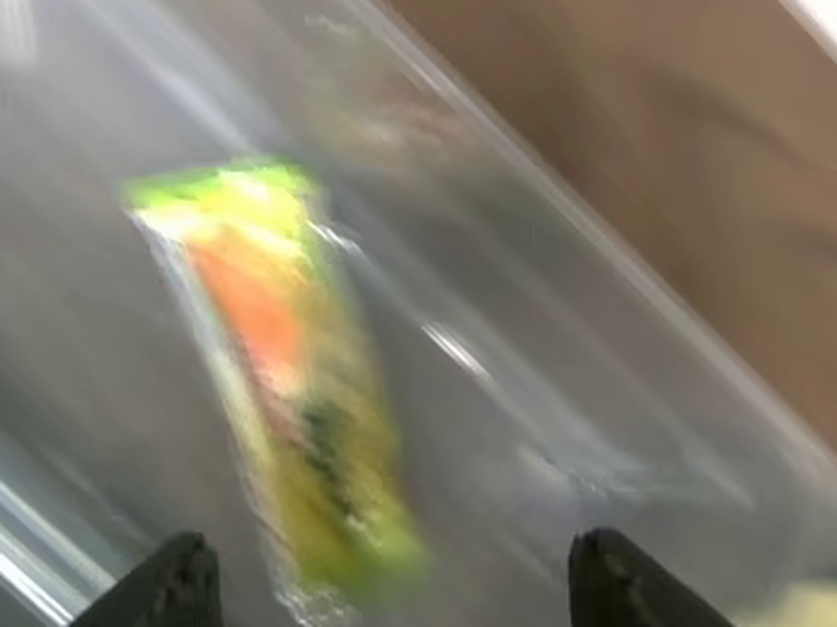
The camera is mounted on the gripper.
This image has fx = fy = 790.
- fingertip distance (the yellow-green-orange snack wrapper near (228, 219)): 169 millimeters.
